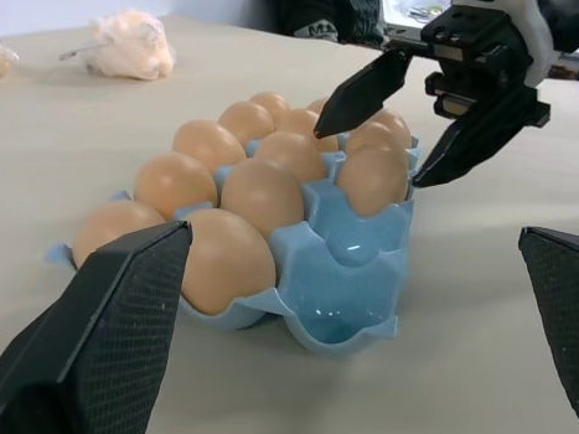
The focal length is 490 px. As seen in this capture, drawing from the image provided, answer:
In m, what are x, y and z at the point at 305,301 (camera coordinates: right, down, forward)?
(0.006, 0.034, 0.194)

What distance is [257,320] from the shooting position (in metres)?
0.214

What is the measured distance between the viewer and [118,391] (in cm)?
7.1

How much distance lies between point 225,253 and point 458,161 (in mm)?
119

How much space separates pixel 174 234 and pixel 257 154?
16.7 cm

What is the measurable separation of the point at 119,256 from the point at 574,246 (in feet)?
0.253

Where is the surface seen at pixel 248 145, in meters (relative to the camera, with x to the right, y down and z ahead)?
(-0.025, -0.044, 0.299)

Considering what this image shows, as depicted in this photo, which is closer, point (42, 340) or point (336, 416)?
point (42, 340)

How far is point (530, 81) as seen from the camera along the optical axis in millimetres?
248

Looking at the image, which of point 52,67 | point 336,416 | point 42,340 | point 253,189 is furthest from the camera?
point 52,67

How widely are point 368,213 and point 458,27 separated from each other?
0.352ft

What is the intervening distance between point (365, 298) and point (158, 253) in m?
0.130

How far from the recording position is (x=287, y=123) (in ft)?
1.008

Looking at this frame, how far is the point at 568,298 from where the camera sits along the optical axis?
0.083m

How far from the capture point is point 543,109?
0.246 m

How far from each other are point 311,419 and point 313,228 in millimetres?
89

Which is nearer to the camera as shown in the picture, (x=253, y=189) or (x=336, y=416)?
(x=336, y=416)

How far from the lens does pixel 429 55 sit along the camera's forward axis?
0.872 feet

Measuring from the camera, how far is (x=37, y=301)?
0.734 feet

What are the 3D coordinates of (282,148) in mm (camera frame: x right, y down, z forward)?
(-4, -36, 254)

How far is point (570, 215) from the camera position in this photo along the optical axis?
1.082 feet

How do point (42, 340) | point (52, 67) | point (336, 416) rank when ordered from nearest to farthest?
point (42, 340) < point (336, 416) < point (52, 67)

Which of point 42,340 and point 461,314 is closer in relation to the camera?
point 42,340
